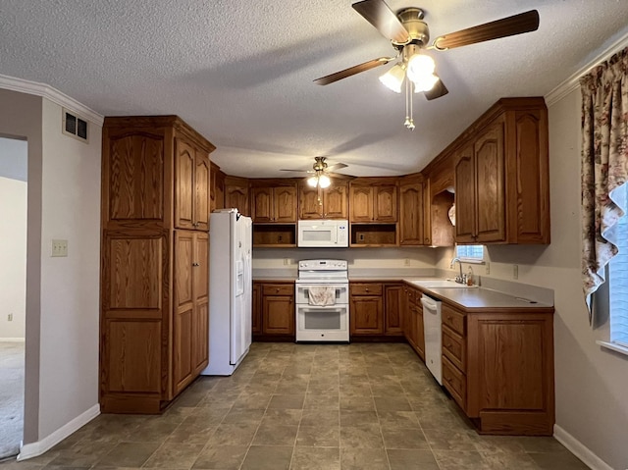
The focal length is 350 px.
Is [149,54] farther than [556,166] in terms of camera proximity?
No

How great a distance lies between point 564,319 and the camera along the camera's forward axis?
7.50 feet

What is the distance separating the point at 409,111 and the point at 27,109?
2.58m

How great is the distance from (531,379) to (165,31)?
10.0 feet

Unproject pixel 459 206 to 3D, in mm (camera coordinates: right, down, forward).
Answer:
(1413, -276, 3402)

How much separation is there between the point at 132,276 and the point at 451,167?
323cm

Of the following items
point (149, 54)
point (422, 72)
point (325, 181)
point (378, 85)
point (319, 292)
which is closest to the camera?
point (422, 72)

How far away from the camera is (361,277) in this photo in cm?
538

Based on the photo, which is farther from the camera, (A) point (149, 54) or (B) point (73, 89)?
(B) point (73, 89)

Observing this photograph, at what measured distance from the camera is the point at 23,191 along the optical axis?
500cm

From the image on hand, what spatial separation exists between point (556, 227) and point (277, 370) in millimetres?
2871

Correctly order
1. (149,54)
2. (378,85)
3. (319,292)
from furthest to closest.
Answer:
(319,292) > (378,85) > (149,54)

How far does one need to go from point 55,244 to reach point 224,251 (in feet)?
4.89

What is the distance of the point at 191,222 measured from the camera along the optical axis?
314 centimetres

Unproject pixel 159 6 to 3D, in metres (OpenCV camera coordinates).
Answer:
(-0.66, -0.98, 1.51)

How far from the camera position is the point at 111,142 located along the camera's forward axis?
2822 mm

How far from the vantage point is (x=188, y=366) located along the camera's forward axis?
121 inches

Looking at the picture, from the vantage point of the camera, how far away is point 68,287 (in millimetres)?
2479

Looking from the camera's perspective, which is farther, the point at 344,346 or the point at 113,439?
the point at 344,346

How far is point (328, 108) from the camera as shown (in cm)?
259

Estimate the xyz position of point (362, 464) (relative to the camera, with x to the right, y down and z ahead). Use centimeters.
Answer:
(29, 137, 209)

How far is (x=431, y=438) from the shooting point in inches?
93.8

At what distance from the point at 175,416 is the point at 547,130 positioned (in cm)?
346
